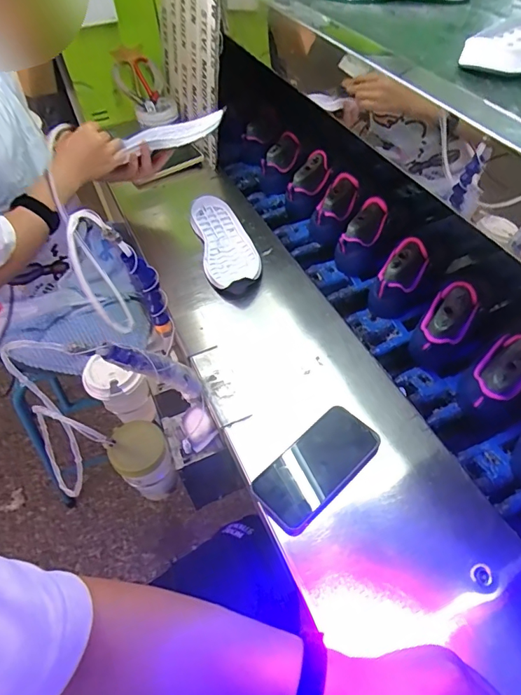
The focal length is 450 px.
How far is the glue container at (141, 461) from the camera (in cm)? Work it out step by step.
Endpoints: (128, 422), (154, 501)
Real size ≈ 12.1 cm
Size in pixels = √((154 - 128)² + (501 - 422)²) = 83 px
Depth = focal length × real size / size in pixels = 450 × 12.1 / 83 = 65.6 cm
